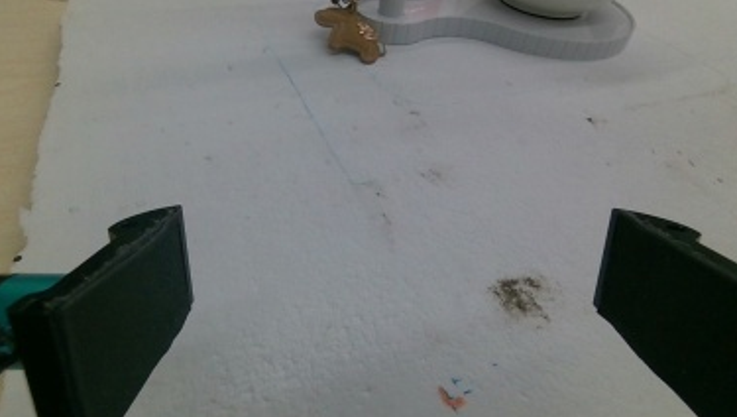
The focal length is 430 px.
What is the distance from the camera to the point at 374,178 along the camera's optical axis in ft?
0.70

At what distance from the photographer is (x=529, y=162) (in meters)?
0.24

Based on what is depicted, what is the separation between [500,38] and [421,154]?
164 millimetres

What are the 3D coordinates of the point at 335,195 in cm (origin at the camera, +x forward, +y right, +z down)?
(20.1, -1.6, -0.6)

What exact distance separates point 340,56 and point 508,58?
0.418 feet

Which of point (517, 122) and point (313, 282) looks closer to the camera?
point (313, 282)

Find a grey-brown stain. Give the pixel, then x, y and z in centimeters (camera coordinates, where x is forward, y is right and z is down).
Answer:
(521, 294), at (17.6, 6.2, 3.5)

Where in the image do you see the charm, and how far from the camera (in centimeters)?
(350, 30), 29.6 centimeters

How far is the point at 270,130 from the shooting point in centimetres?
22.9

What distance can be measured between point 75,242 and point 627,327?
18.7 centimetres

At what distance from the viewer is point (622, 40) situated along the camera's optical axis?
34.5 cm

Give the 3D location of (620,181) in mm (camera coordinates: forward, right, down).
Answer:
(234, 135, -14)

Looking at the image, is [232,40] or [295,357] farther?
[232,40]

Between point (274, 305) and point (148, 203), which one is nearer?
point (274, 305)

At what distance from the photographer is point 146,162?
7.93 inches

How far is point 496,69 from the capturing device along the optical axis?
1.010 feet

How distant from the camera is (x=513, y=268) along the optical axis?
18.4 cm

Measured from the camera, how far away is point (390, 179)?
0.699ft

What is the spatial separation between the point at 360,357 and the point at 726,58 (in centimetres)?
42.0
